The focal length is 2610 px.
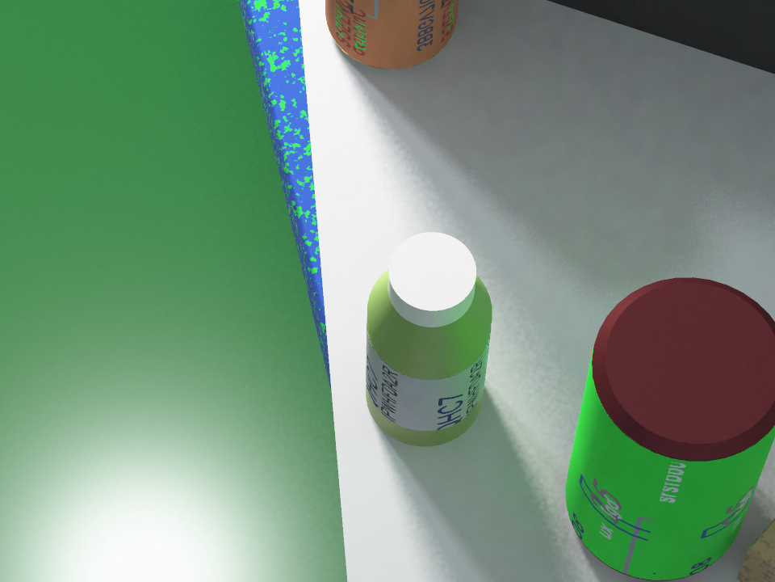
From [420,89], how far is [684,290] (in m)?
0.21

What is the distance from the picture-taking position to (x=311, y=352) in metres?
1.88

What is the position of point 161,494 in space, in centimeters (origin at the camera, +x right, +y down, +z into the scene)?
(-15.9, 14.3, 183.1)

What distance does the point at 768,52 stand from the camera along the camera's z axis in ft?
3.39

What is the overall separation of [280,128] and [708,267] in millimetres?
177

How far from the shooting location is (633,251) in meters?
1.01

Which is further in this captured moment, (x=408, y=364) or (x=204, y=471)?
(x=204, y=471)

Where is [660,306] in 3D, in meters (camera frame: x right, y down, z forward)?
(0.090, 0.005, 0.862)

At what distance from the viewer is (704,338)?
2.811 ft

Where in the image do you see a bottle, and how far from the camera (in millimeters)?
(427, 342), 900 millimeters

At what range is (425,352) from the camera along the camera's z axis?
2.961 feet

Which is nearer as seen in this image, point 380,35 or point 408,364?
point 408,364

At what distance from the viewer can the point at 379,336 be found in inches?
35.81

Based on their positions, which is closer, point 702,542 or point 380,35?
point 702,542

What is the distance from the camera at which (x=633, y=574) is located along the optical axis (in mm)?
942

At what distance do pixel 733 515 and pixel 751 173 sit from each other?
17.2 cm

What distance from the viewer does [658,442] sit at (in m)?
0.84
